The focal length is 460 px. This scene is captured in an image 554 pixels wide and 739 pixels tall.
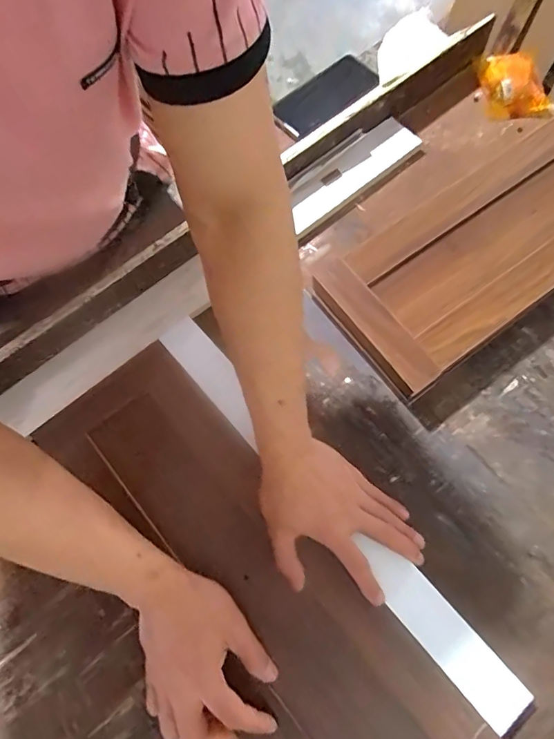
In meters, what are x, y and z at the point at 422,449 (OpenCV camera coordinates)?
(0.159, 0.087, 0.507)

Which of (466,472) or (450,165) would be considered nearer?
(466,472)

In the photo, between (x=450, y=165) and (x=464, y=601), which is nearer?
(x=464, y=601)

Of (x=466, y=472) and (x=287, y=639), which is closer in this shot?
(x=287, y=639)

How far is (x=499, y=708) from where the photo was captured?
412 millimetres

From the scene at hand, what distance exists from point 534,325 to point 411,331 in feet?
0.561

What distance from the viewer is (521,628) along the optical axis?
0.441 m

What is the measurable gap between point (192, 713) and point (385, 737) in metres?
0.170

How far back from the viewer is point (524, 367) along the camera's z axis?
537 mm

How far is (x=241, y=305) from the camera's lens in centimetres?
36.0

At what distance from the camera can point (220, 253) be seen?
0.339 m

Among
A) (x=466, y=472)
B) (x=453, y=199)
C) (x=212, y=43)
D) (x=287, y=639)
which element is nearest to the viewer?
(x=212, y=43)

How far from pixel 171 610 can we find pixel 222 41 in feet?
1.369

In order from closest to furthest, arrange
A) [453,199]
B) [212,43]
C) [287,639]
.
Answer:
[212,43] < [287,639] < [453,199]

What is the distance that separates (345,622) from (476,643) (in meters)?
0.120

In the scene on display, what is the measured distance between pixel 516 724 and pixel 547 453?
25.5 cm

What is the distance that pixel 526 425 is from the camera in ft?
1.690

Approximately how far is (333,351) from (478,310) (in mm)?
167

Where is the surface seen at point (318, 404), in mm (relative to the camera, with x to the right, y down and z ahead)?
(48, 40, 528)

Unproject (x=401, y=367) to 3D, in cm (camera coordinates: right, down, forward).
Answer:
(13.3, -0.3, 49.2)

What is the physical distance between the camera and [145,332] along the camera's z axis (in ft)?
1.778

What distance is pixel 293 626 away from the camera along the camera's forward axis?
439mm

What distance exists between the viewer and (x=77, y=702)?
43.2 centimetres
